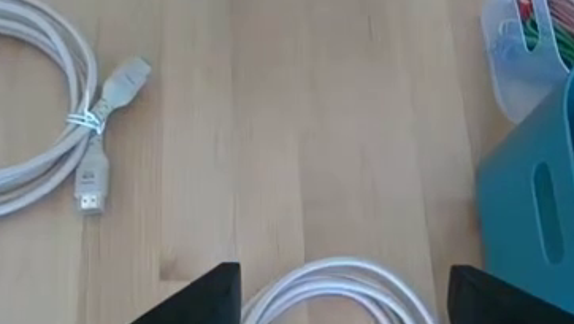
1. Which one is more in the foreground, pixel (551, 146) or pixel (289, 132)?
Pixel (551, 146)
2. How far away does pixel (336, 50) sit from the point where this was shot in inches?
15.9 in
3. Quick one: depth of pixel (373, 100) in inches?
15.6 in
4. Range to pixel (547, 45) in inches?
14.0 in
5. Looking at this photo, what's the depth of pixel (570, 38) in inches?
16.2 in
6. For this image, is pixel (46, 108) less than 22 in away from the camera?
Yep
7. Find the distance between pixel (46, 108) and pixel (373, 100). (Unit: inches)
9.0 in
